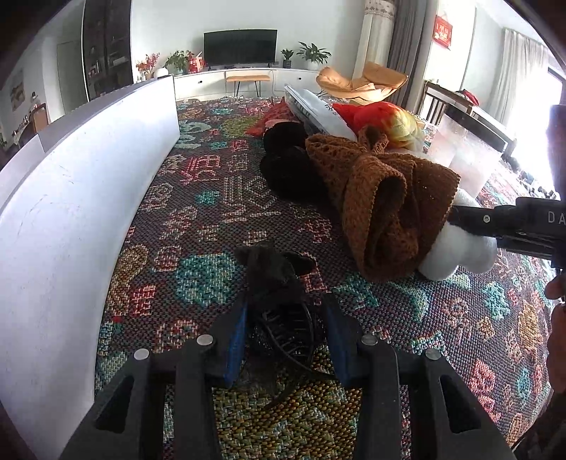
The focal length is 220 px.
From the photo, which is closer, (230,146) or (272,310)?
(272,310)

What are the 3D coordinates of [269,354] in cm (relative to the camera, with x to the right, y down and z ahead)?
(-0.9, 6.1, 10.7)

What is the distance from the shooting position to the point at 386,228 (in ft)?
0.378

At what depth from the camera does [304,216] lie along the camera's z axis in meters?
0.178

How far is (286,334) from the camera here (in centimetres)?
11.1

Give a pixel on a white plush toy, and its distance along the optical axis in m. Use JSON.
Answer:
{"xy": [456, 258], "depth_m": 0.116}

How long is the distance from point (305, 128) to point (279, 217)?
0.288ft

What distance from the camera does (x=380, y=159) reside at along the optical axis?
4.87 inches

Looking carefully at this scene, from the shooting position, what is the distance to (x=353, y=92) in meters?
1.459

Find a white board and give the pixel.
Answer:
(88,197)

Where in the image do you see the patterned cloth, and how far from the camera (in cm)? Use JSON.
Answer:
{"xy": [198, 275], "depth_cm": 13.5}

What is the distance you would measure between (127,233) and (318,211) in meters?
0.168

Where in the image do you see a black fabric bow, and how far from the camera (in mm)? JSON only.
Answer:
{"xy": [269, 268], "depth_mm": 127}

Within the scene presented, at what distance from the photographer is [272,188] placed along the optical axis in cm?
18.1

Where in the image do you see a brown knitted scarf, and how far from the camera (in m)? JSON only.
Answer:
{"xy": [381, 197], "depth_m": 0.110}

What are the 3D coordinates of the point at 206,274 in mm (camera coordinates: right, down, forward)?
(-53, 21, 136)

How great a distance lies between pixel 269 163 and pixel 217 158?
92 mm

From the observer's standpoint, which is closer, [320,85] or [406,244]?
[406,244]

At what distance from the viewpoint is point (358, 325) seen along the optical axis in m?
0.088

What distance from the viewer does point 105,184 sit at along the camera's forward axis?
112mm

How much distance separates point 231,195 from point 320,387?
0.164 meters

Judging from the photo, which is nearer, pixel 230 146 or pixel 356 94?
pixel 230 146
